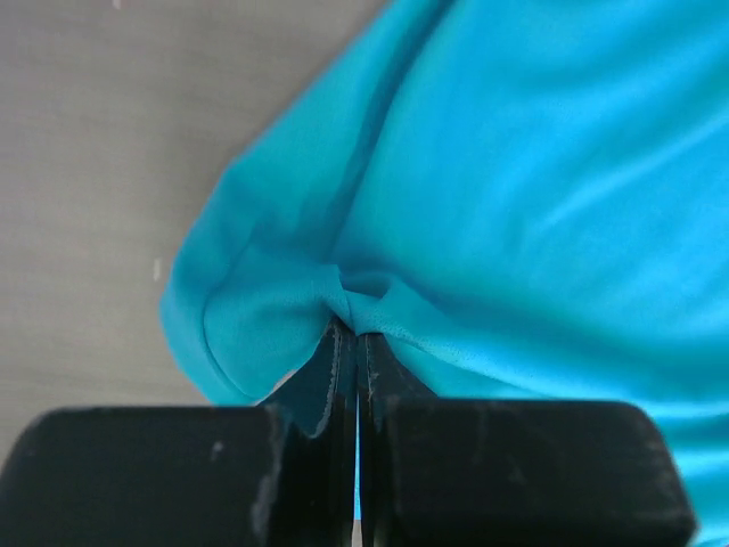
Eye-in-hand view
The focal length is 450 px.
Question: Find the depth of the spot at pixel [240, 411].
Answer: 0.034 meters

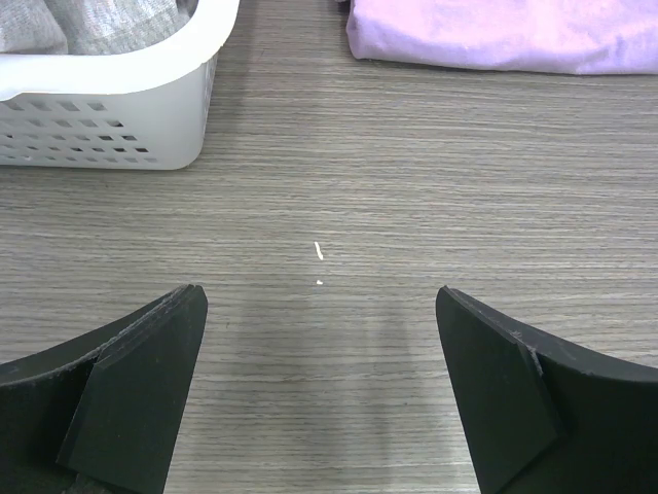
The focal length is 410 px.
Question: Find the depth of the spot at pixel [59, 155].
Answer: 0.200 meters

